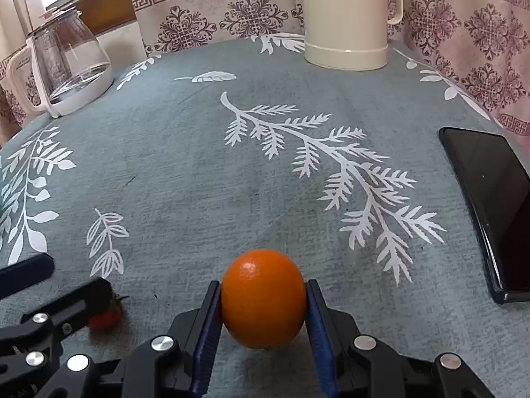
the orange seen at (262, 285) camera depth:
4.0 in
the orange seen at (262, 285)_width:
1.3 in
